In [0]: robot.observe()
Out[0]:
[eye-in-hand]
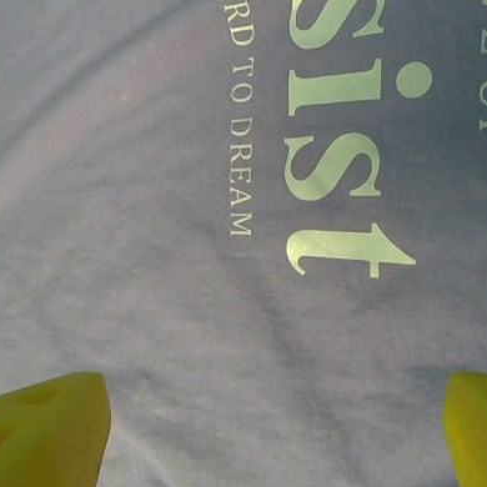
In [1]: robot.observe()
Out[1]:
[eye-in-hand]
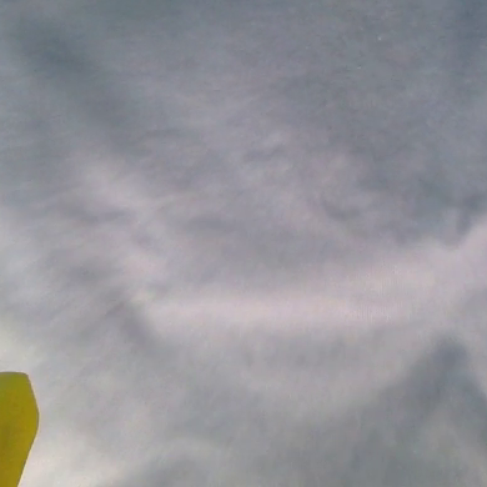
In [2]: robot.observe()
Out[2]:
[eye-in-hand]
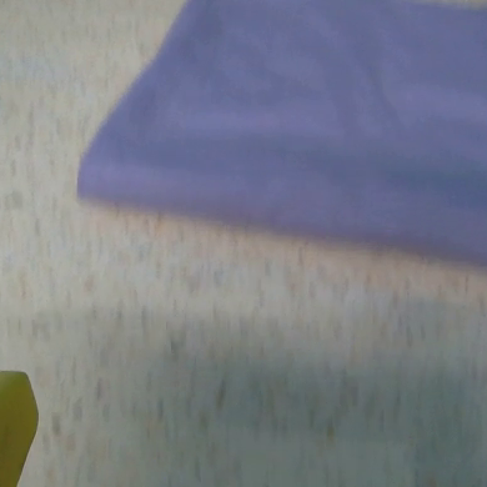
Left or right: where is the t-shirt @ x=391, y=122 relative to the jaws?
right
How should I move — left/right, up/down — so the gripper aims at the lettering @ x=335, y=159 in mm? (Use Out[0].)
right by 20 mm, up by 18 mm
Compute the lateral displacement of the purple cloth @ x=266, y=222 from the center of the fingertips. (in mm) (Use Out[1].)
left by 2 mm
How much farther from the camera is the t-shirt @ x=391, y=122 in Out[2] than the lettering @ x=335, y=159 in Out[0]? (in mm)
89 mm
